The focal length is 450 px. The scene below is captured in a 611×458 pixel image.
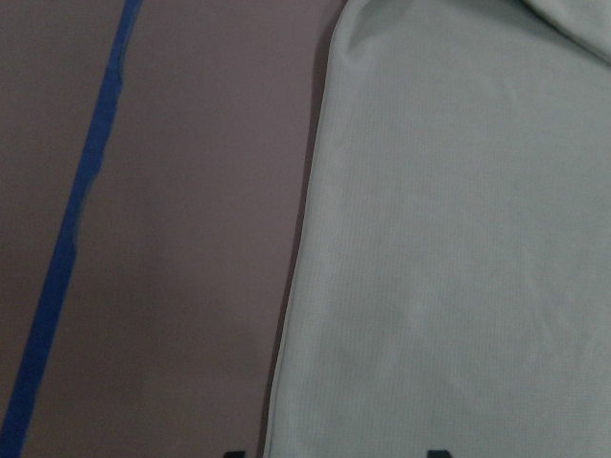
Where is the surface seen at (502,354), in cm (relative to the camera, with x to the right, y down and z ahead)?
(11.1, 7.1, 25.1)

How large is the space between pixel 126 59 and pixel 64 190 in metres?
0.073

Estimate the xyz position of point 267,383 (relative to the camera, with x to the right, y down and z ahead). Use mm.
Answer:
(-18, 74, 213)

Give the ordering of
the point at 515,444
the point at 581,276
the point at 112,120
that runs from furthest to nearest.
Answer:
the point at 581,276 > the point at 515,444 > the point at 112,120

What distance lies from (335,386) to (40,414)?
0.426ft

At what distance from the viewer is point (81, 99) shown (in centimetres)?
21.4

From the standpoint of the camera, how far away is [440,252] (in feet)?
0.829

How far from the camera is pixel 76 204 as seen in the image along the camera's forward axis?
0.669 feet

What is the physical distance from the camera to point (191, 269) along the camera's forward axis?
0.213m

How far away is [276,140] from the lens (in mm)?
239

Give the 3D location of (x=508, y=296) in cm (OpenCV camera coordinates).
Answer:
(11.9, 4.0, 26.0)

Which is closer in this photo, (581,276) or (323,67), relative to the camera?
(323,67)

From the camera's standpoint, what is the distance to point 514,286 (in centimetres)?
26.3

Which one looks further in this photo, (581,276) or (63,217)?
(581,276)

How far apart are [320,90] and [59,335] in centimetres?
18.0

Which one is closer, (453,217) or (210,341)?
(210,341)

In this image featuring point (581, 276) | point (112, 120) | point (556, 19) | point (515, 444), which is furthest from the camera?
point (556, 19)

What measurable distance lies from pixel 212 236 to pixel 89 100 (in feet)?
0.289

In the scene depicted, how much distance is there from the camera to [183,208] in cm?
21.8

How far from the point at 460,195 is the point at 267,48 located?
140 mm

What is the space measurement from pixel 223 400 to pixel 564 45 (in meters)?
0.323

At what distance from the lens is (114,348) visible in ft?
0.645

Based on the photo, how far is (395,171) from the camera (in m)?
0.255
